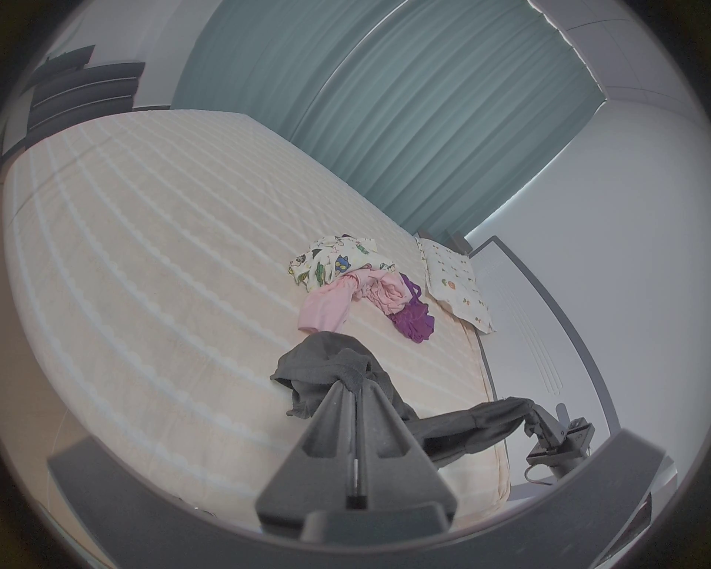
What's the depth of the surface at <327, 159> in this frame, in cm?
Roughly 138.4 centimetres.
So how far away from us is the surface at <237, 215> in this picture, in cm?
The depth is 41.7 centimetres.
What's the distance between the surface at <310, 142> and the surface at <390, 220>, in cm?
93.5 centimetres or so.
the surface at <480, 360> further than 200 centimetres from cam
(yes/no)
no
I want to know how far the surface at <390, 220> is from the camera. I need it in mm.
Around 1234 millimetres.
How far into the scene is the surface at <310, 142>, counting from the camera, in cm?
I'd estimate 130.9 centimetres.
